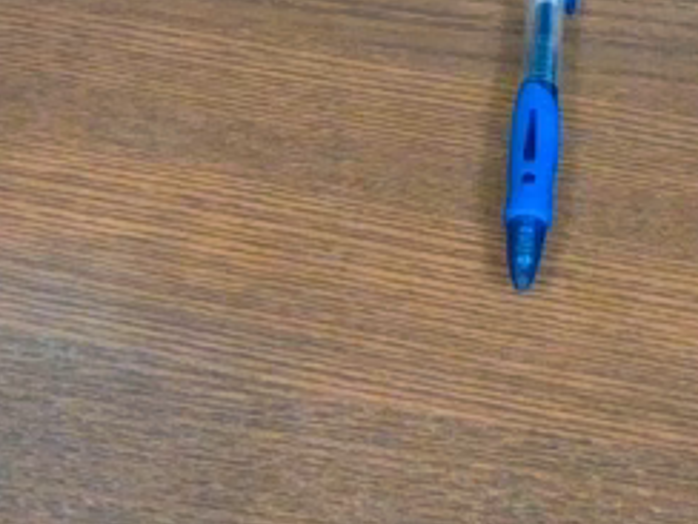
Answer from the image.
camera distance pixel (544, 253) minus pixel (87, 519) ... 35 millimetres
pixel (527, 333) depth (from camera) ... 210 millimetres
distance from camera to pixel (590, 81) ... 248 millimetres
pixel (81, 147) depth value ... 232 millimetres
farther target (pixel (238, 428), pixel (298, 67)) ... Pixel (298, 67)
